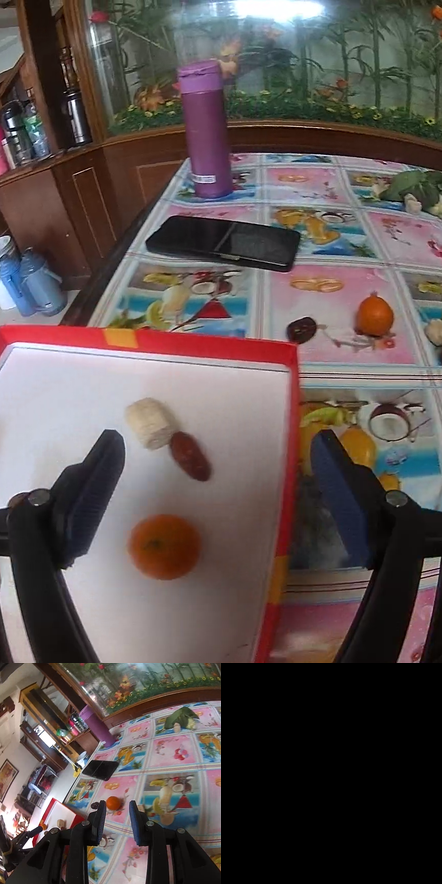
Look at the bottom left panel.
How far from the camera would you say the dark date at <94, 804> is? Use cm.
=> 26.8 centimetres
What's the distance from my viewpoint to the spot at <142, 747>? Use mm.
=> 334 millimetres
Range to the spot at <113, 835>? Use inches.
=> 7.6 inches
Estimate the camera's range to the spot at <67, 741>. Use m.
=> 1.909 metres
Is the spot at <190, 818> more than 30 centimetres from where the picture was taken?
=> nope
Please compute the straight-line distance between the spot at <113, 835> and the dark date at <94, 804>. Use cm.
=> 10.1 centimetres
